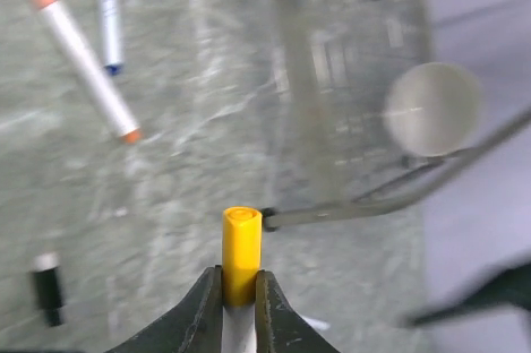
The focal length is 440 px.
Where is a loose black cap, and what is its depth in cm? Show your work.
Pixel: (48, 293)
Edge pixels: (42, 254), (52, 326)
Size in pixels = √((52 − 42)² + (326 − 254)²) = 73 px
Physical size ≈ 4.1 cm
Depth = focal length × physical size / size in pixels = 440 × 4.1 / 73 = 24.7 cm
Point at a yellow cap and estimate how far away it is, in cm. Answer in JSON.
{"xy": [240, 241], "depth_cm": 13.4}
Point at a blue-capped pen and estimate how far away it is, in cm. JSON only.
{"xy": [105, 3], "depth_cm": 28.8}
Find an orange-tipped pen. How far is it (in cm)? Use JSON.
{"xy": [82, 54], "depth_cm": 27.2}
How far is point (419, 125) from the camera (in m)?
0.591
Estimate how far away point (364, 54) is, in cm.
57.7
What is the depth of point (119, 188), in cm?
28.9
